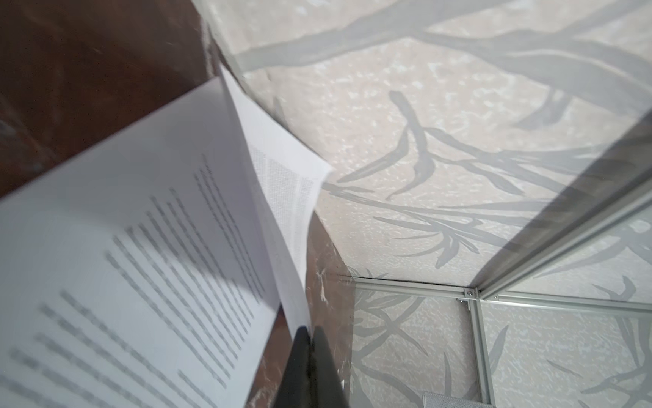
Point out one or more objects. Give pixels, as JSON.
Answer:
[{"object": "back sheet", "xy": [286, 188]}]

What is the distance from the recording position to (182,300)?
0.495ft

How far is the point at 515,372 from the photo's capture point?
29.76 inches

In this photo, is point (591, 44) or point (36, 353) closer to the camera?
point (36, 353)

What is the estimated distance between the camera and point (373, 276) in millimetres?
891

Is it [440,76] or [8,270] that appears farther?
[440,76]

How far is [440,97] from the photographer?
253mm

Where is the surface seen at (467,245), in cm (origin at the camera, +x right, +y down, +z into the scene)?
(30.1, 8.2, 57.1)

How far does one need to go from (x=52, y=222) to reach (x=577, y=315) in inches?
43.61

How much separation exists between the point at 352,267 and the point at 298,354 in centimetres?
77.9

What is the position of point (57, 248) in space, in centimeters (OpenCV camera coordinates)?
(-10.2, 1.6, 9.1)

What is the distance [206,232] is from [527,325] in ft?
3.17

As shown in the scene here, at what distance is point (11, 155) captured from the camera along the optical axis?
78mm

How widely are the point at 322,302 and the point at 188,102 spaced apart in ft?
1.30

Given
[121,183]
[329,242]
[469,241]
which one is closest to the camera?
[121,183]

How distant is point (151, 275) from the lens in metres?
0.13

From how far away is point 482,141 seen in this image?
11.82 inches

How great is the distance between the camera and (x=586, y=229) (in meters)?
0.36
